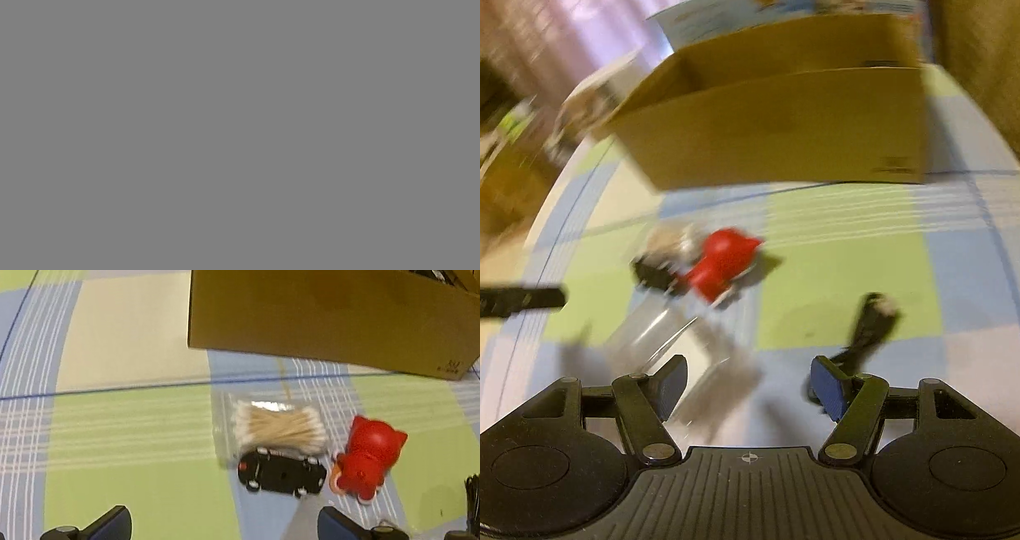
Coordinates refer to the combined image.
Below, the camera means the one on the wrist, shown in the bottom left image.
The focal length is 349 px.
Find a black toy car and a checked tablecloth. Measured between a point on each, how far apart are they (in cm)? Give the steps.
Black toy car: pixel (281, 473), depth ≈ 25.6 cm
Checked tablecloth: pixel (94, 433), depth ≈ 27.0 cm
Offset across the image ≈ 15.1 cm
Depth offset = 27.0 − 25.6 = 1.4 cm
Straight-line distance = √(offset across the image² + depth offset²) = √(15.1² + 1.4²) = 15.2 cm
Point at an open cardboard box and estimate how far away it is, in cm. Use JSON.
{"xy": [328, 317], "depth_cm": 28.8}
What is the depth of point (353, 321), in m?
0.291
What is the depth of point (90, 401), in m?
0.286
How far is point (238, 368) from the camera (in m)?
0.324
